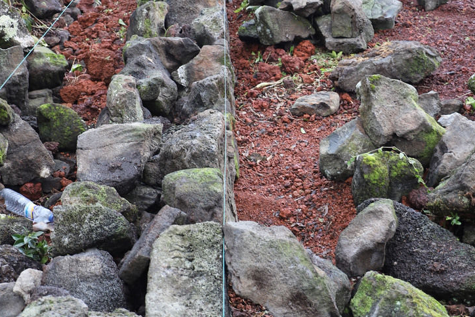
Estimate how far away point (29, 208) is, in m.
3.338
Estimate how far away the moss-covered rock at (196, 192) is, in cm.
301.0
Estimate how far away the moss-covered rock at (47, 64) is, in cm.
439.8
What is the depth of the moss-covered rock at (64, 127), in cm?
389.3
